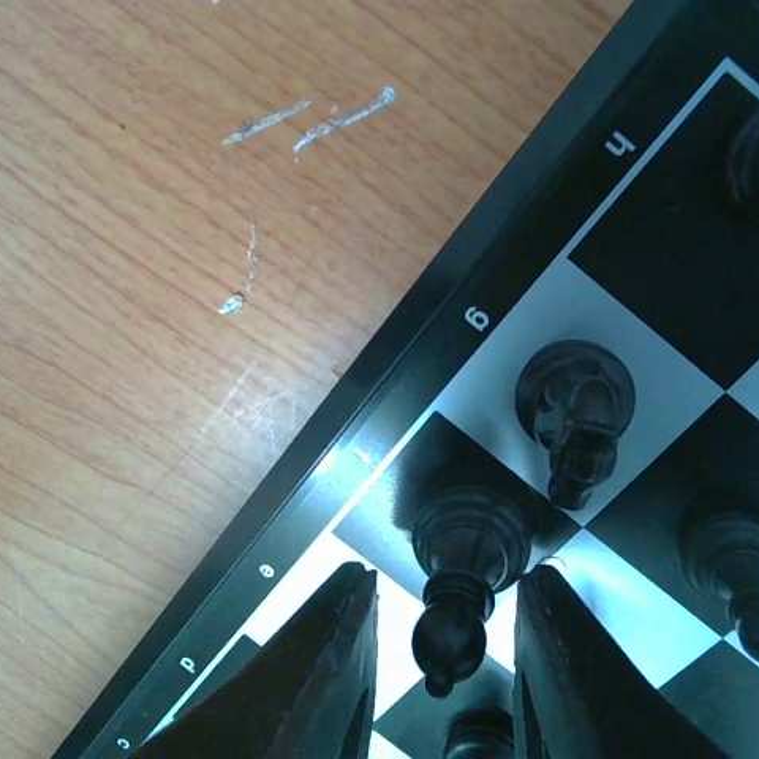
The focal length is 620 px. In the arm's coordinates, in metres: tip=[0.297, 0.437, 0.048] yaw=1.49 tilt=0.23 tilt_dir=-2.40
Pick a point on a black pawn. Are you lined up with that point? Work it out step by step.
Black pawn: at (731, 552)
Spot straight below the gripper: (451, 598)
Gap right in the image ≈ 0.041 m
Gap up in the image ≈ 0.009 m
Image right, in the arm's axes = (cos(yaw), sin(yaw)) = (cos(1.49), sin(1.49)) = (0.081, 0.997)
Image up, in the arm's axes = (-sin(yaw), cos(yaw)) = (-0.997, 0.081)
Move = gap right · image right + gap up · image up = 0.041 · (0.081, 0.997) + 0.009 · (-0.997, 0.081) = (-0.006, 0.042) m
Target = tip + move = (0.297, 0.437) + (-0.006, 0.042) = (0.291, 0.479) m
Length of the move = √((-0.006)² + 0.042²) = 0.042 m
Lined up (within 0.02 m)? 0.042 ≥ 0.02, so no
